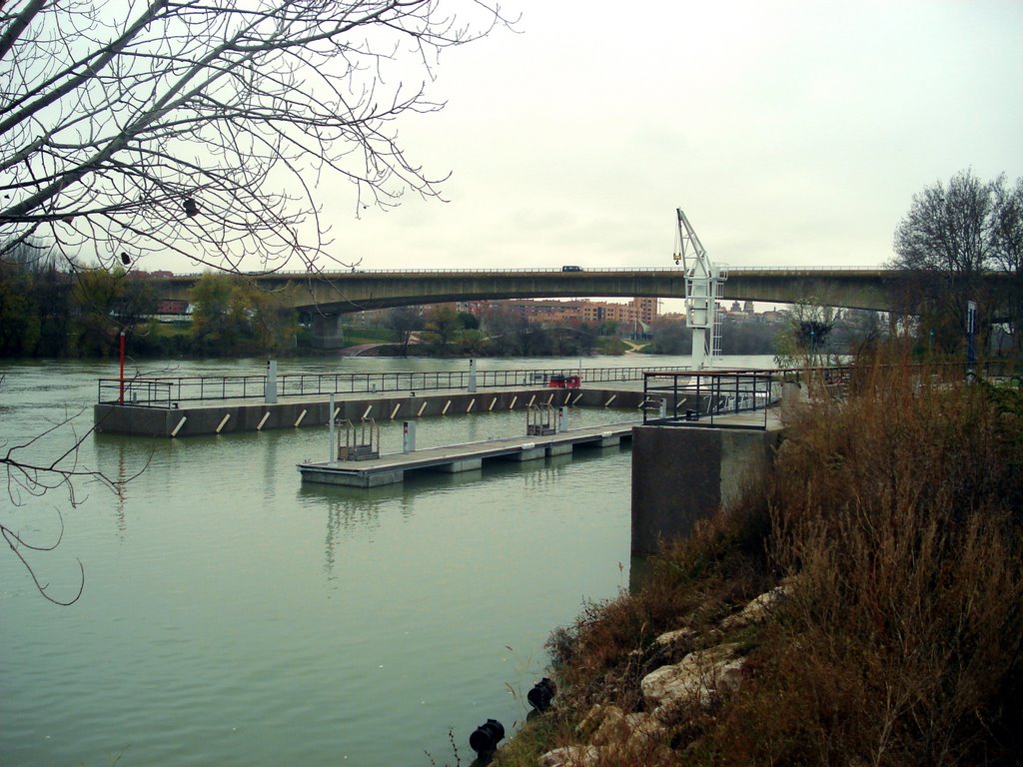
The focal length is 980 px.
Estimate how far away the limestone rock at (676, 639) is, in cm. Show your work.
Opposite edges: (654, 646), (695, 635)
Physical size ≈ 39.3 cm
Apparent size = √((695 − 654)² + (646 − 635)²) = 42 px
Depth = focal length × physical size ÷ apparent size = 980 × 39.3 ÷ 42 = 917.0 cm
